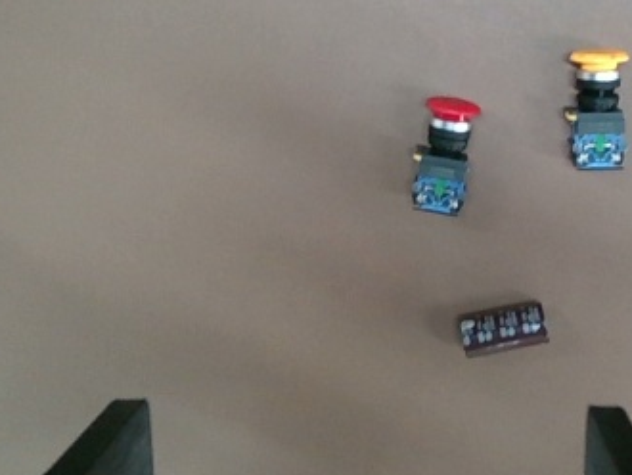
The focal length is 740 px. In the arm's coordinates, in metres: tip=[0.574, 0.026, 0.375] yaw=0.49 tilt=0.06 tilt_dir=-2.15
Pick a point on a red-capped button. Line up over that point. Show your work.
Red-capped button: at (445, 159)
Going straight down, the gripper lands at: (430, 167)
Gap right in the image ≈ 0.010 m
Gap up in the image ≈ 0.005 m
Image right, in the arm's axes = (cos(yaw), sin(yaw)) = (cos(0.49), sin(0.49)) = (0.882, 0.471)
Image up, in the arm's axes = (-sin(yaw), cos(yaw)) = (-0.471, 0.882)
Move = gap right × image right + gap up × image up = 0.010 × (0.882, 0.471) + 0.005 × (-0.471, 0.882) = (0.006, 0.009) m
New position = tip + move = (0.574, 0.026) + (0.006, 0.009) = (0.580, 0.035) m
Length of the move = √(0.006² + 0.009²) = 0.011 m
Lined up before the move (within 0.02 m)? 0.011 < 0.02, so yes
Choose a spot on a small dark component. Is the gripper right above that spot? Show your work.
Small dark component: at (500, 330)
Going straight down, the gripper lands at: (430, 167)
Gap right in the image ≈ 0.049 m
Gap up in the image ≈ -0.120 m
Image right, in the arm's axes = (cos(yaw), sin(yaw)) = (cos(0.49), sin(0.49)) = (0.882, 0.471)
Image up, in the arm's axes = (-sin(yaw), cos(yaw)) = (-0.471, 0.882)
Move = gap right × image right + gap up × image up = 0.049 × (0.882, 0.471) + (-0.120) × (-0.471, 0.882) = (0.100, -0.083) m
New position = tip + move = (0.574, 0.026) + (0.100, -0.083) = (0.674, -0.057) m
Length of the move = √(0.100² + (-0.083)²) = 0.130 m
Lined up (within 0.02 m)? 0.130 ≥ 0.02, so no
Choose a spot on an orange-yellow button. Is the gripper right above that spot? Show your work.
Orange-yellow button: at (596, 115)
Going straight down, the gripper lands at: (430, 167)
Gap right in the image ≈ 0.111 m
Gap up in the image ≈ 0.035 m
Image right, in the arm's axes = (cos(yaw), sin(yaw)) = (cos(0.49), sin(0.49)) = (0.882, 0.471)
Image up, in the arm's axes = (-sin(yaw), cos(yaw)) = (-0.471, 0.882)
Move = gap right × image right + gap up × image up = 0.111 × (0.882, 0.471) + 0.035 × (-0.471, 0.882) = (0.081, 0.083) m
New position = tip + move = (0.574, 0.026) + (0.081, 0.083) = (0.655, 0.109) m
Length of the move = √(0.081² + 0.083²) = 0.116 m
Lined up (within 0.02 m)? 0.116 ≥ 0.02, so no
